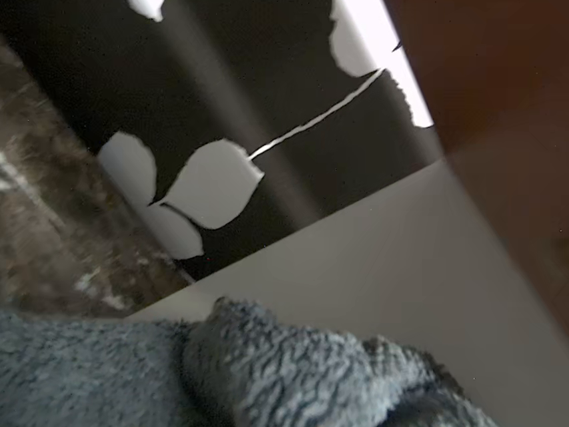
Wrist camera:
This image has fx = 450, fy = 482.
> Let me know the depth of the spot at pixel (31, 79). Give it in mm. Leave out the unit.
330
> The spot at pixel (164, 198) vs the spot at pixel (388, 59), which is nearer the lens?
spot at pixel (388, 59)
> Report the depth value at the spot at pixel (249, 43). Give it in mm. Leave out the unit.
347
